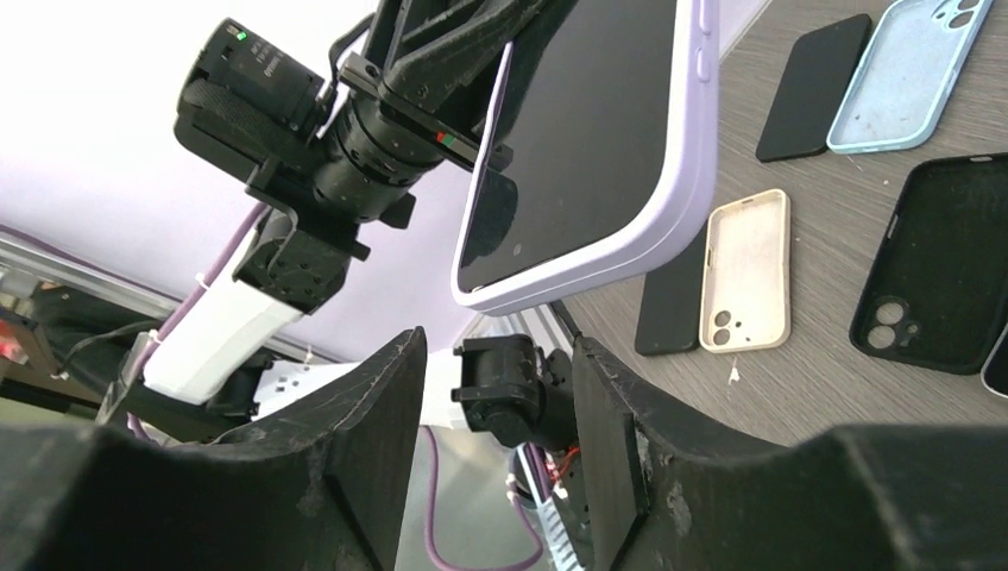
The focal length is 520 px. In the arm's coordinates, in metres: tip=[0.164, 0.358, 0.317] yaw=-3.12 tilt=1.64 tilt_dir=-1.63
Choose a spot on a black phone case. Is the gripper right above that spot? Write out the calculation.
Black phone case: pixel (939, 268)
Where the gripper would land: (911, 568)
Error right in the picture ≈ 0.104 m
Error up in the picture ≈ 0.156 m
Picture right, in the arm's axes = (cos(yaw), sin(yaw)) = (cos(-3.12), sin(-3.12)) = (-1.000, -0.022)
Picture up, in the arm's axes = (-sin(yaw), cos(yaw)) = (0.022, -1.000)
Move = error right * picture right + error up * picture up = 0.104 * (-1.000, -0.022) + 0.156 * (0.022, -1.000) = (-0.101, -0.158) m
Goal = tip + move = (0.164, 0.358) + (-0.101, -0.158) = (0.063, 0.200) m
Distance to move = sqrt((-0.101)^2 + (-0.158)^2) = 0.188 m
Lined up (within 0.02 m)? 0.188 >= 0.02, so no
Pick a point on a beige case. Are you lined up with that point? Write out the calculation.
Beige case: pixel (747, 292)
Where the gripper would land: (911, 568)
Error right in the picture ≈ -0.013 m
Error up in the picture ≈ 0.222 m
Picture right, in the arm's axes = (cos(yaw), sin(yaw)) = (cos(-3.12), sin(-3.12)) = (-1.000, -0.022)
Picture up, in the arm's axes = (-sin(yaw), cos(yaw)) = (0.022, -1.000)
Move = error right * picture right + error up * picture up = -0.013 * (-1.000, -0.022) + 0.222 * (0.022, -1.000) = (0.018, -0.222) m
Goal = tip + move = (0.164, 0.358) + (0.018, -0.222) = (0.182, 0.136) m
Distance to move = sqrt(0.018^2 + (-0.222)^2) = 0.223 m
Lined up (within 0.02 m)? 0.223 >= 0.02, so no
